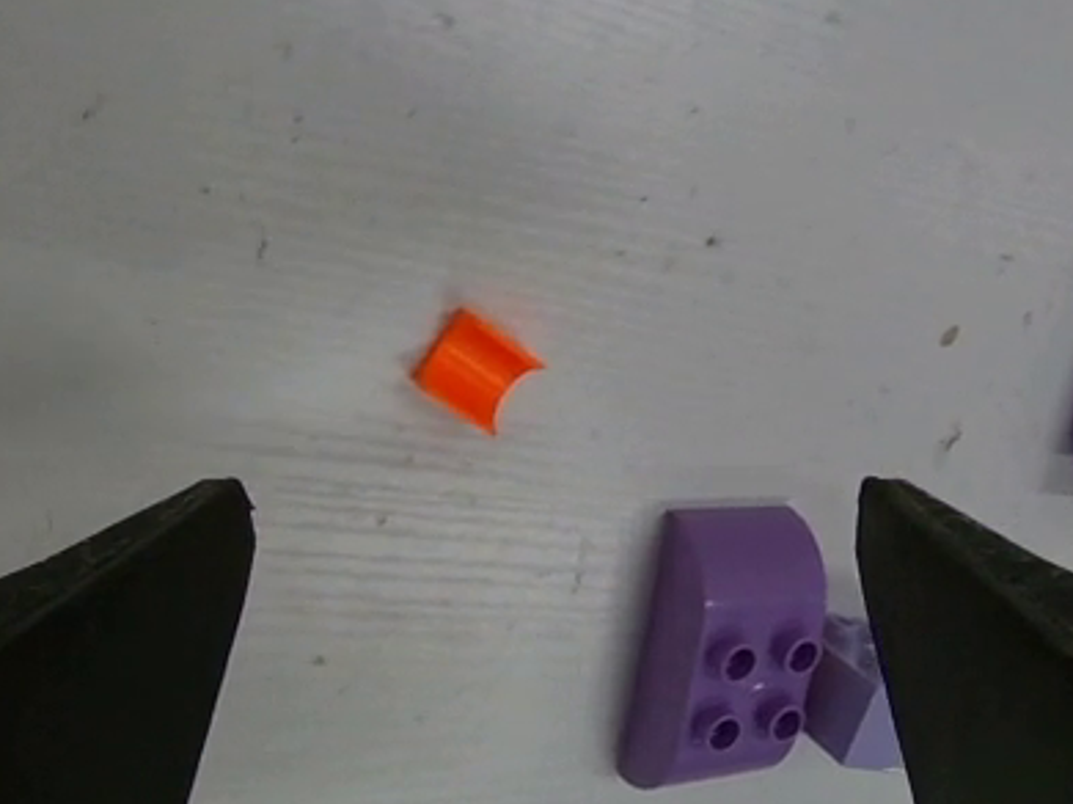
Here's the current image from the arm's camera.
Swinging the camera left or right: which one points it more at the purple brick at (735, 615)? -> right
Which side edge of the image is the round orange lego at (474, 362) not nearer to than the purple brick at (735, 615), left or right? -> right
